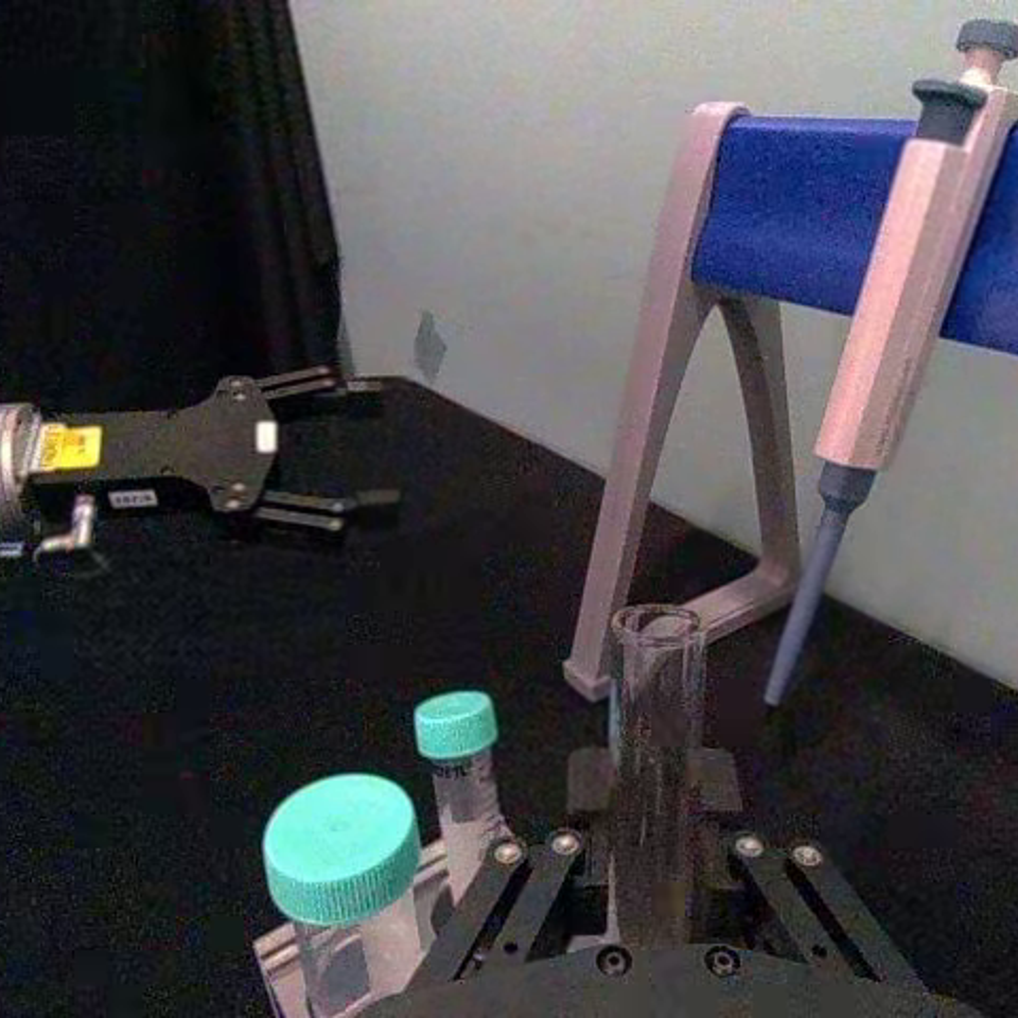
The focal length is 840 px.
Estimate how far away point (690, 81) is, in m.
0.49
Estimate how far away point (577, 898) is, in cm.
13.3
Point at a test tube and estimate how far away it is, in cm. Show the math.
Pixel: (652, 881)
Edge pixels: (616, 775), (692, 775)
Size in the image = 692 - 616 = 76 px
Physical size ~ 1.3 cm
Depth = focal length * physical size / size in the image = 840 * 1.3 / 76 = 14.4 cm
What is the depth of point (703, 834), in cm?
14.2
